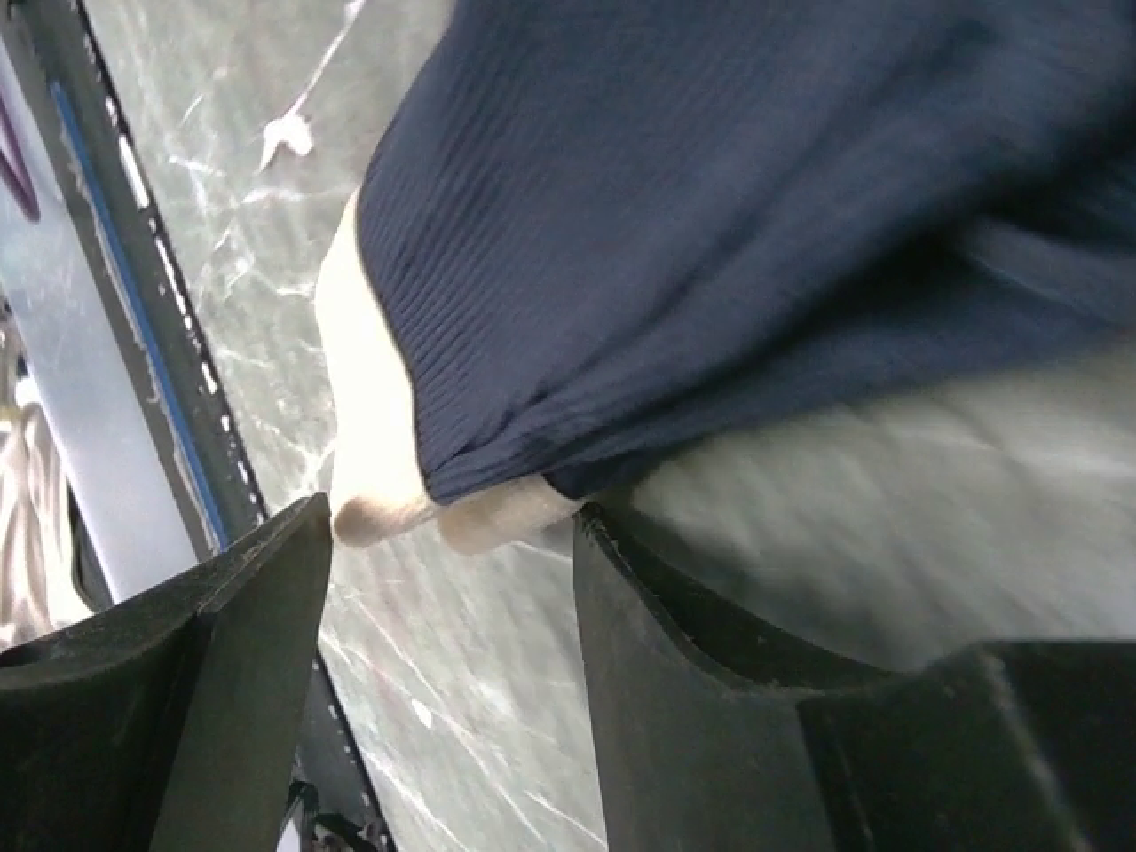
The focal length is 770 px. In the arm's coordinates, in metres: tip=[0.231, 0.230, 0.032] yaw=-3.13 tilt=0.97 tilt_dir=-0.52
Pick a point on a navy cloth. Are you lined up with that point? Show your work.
Navy cloth: at (730, 213)
Spot straight below the gripper: (445, 519)
Offset right in the image ~ 0.053 m
Offset up in the image ~ 0.064 m
Image right, in the arm's axes = (cos(yaw), sin(yaw)) = (cos(-3.13), sin(-3.13)) = (-1.000, -0.012)
Image up, in the arm's axes = (-sin(yaw), cos(yaw)) = (0.012, -1.000)
Move = offset right * image right + offset up * image up = 0.053 * (-1.000, -0.012) + 0.064 * (0.012, -1.000) = (-0.052, -0.065) m
Target = tip + move = (0.231, 0.230) + (-0.052, -0.065) = (0.179, 0.165) m
Length of the move = sqrt((-0.052)**2 + (-0.065)**2) = 0.083 m
Lined up (within 0.02 m)? 0.083 >= 0.02, so no
